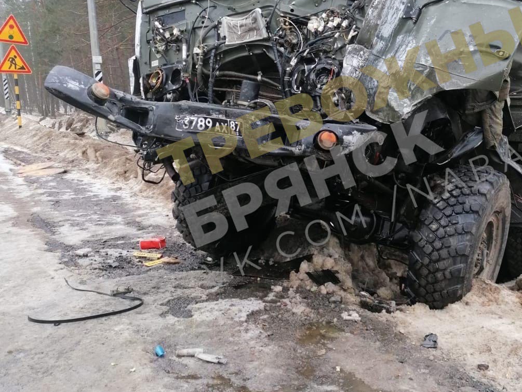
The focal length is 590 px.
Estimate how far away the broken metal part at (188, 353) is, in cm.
327.9
